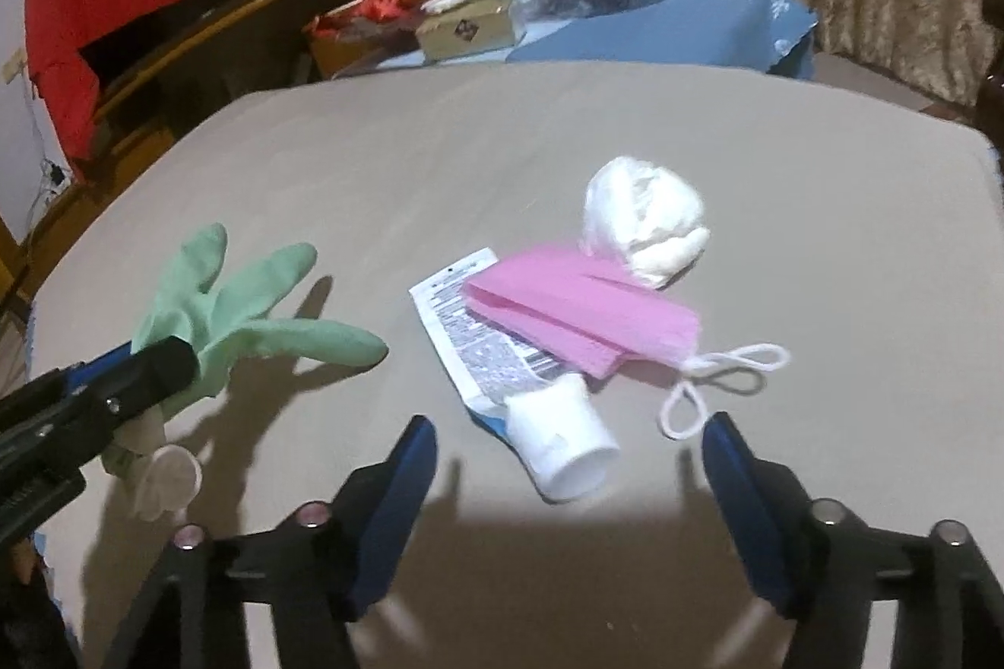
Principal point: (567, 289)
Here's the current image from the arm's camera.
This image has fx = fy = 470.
Roughly where is the white tissue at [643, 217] relative to the camera, in millimeters? Use x forward, y left, z up for the axes and give x, y, z. Answer: (177, -28, 31)
